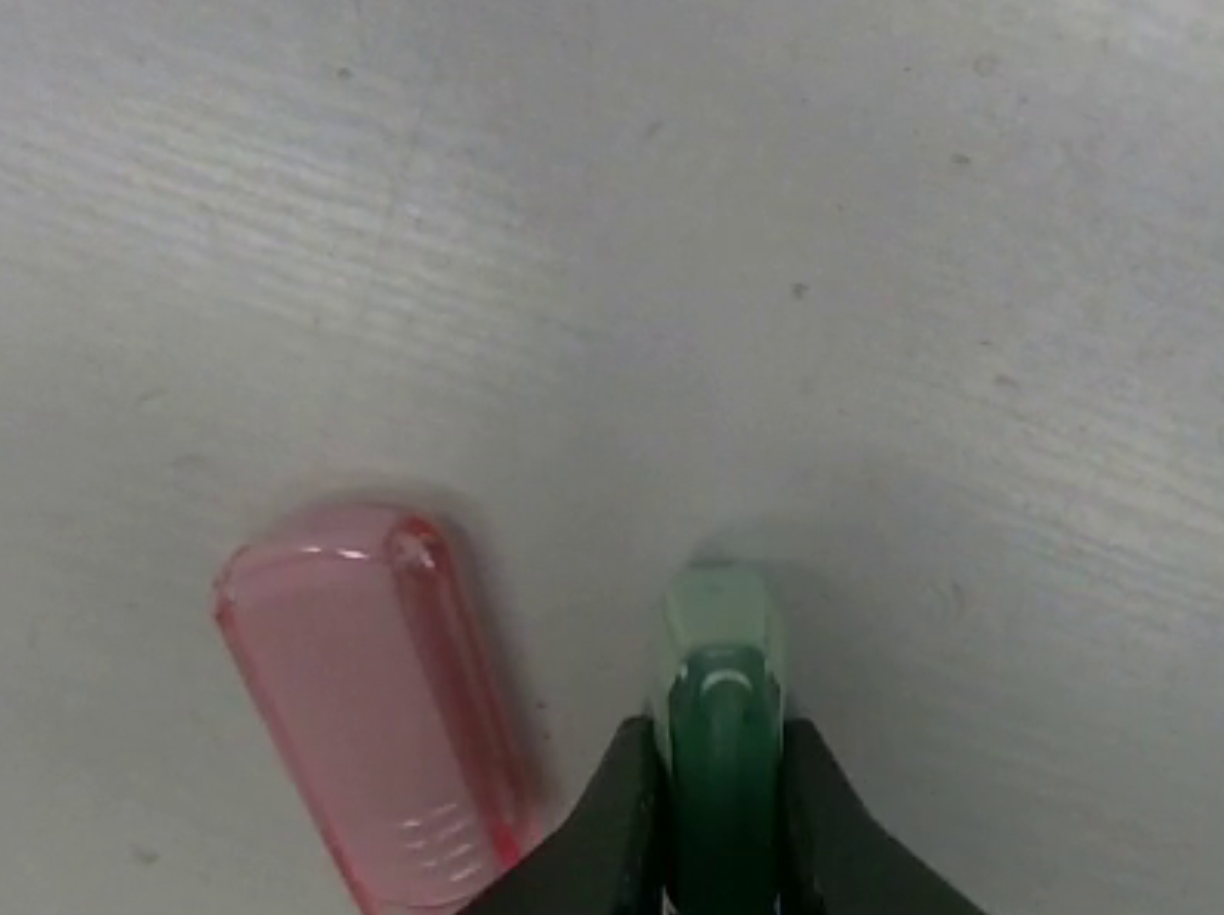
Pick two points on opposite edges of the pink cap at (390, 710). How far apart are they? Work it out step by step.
Real size ≈ 2.7 cm
Edge pixels: (285, 763), (489, 661)
Size in pixels = √((489 - 285)² + (763 - 661)²) = 228 px
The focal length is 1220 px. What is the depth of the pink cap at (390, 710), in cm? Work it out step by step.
Distance from the camera = focal length · real size / size in pixels = 1220 · 2.7 / 228 = 14.4 cm
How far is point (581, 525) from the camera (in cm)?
13.8
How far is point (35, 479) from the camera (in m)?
0.140
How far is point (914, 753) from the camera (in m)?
0.149
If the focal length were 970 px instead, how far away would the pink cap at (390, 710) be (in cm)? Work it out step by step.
Distance from the camera = focal length · real size / size in pixels = 970 · 2.7 / 228 = 11.5 cm
